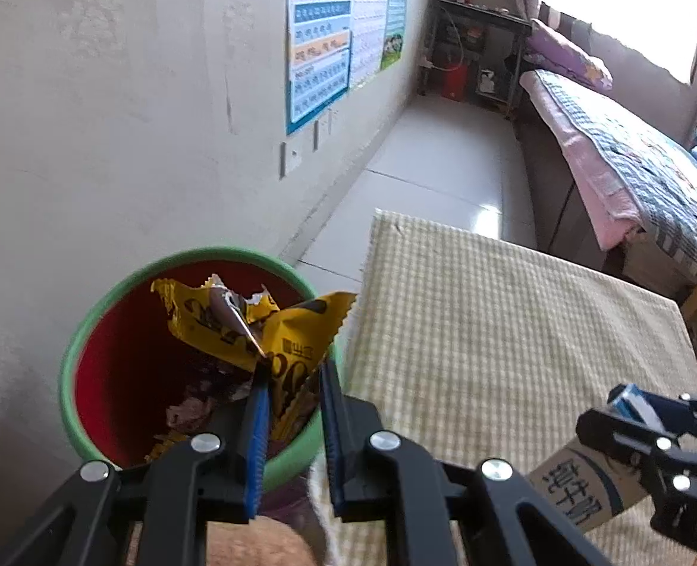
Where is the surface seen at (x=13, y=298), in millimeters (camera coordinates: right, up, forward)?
(-317, -16, 240)

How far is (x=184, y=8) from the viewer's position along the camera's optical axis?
312mm

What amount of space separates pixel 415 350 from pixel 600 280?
0.331 metres

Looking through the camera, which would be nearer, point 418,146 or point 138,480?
point 138,480

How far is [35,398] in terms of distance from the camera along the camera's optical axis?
0.287 metres

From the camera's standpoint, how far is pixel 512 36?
6.456 feet

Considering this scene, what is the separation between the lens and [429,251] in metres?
0.426

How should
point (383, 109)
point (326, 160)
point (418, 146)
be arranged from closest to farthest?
point (326, 160) → point (383, 109) → point (418, 146)

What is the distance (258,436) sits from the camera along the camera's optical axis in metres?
0.080

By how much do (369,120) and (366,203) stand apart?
1.151ft

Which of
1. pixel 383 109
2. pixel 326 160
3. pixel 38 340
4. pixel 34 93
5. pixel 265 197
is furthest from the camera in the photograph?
pixel 383 109

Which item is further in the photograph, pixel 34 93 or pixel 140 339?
pixel 140 339

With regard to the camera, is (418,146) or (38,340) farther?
(418,146)

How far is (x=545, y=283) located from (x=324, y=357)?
397 millimetres

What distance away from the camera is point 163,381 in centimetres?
39.2

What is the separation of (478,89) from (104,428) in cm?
269.6

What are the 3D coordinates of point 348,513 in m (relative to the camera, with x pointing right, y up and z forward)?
(0.001, -0.048, 0.066)

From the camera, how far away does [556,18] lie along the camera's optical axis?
1.781 meters

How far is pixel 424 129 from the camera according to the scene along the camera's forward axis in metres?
1.782

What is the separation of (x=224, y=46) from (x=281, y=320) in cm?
48.4

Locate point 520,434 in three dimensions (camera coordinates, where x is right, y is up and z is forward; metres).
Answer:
(0.157, -0.132, 0.280)

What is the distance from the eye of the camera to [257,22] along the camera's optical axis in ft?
1.499

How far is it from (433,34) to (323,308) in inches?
101.56
